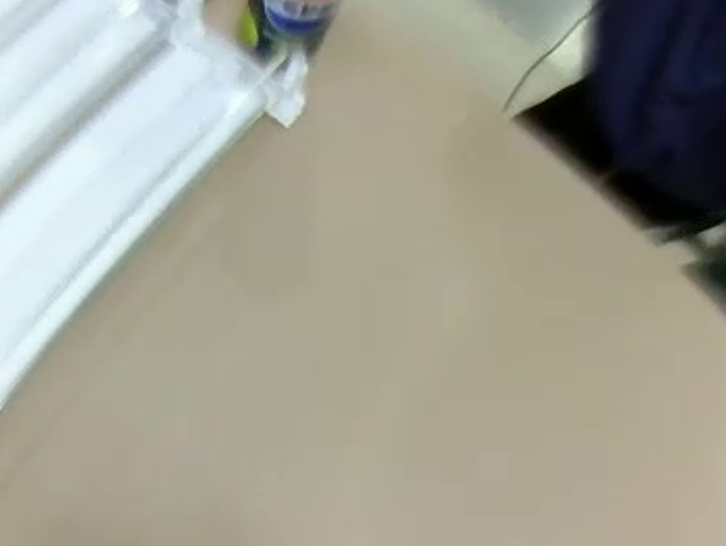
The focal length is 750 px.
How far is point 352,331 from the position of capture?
1.327ft

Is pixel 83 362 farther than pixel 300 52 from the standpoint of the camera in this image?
No

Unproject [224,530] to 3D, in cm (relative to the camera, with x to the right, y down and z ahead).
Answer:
(-6.8, 12.7, 35.1)

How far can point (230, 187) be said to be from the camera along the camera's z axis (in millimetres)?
408

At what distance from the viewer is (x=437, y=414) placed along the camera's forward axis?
40.6 cm

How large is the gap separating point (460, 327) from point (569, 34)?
1645 millimetres

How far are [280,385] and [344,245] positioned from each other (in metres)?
0.088

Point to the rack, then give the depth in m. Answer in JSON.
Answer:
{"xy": [3, 131], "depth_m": 0.371}

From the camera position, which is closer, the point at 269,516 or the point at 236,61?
the point at 269,516

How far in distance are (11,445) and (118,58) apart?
0.223 m

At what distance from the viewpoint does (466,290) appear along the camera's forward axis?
43.5cm

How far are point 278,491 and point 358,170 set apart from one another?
0.619ft

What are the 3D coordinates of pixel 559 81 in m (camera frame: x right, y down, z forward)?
(0.487, -0.476, 1.781)

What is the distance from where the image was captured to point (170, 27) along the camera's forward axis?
16.49 inches

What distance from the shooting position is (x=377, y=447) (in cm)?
38.9

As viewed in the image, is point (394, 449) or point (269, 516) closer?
point (269, 516)

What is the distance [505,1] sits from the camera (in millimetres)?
1820

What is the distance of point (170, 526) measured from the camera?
0.343 meters
